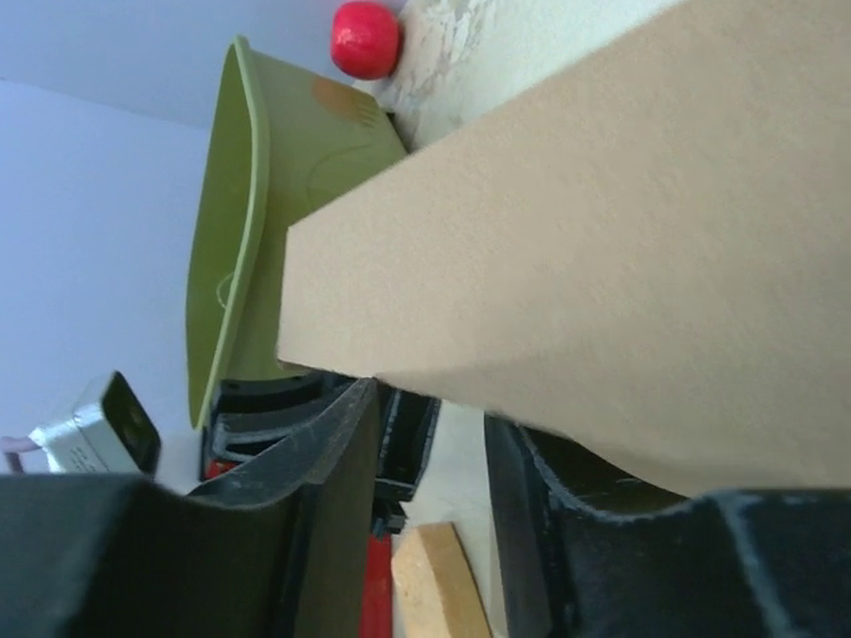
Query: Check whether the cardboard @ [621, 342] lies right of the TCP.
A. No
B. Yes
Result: B. Yes
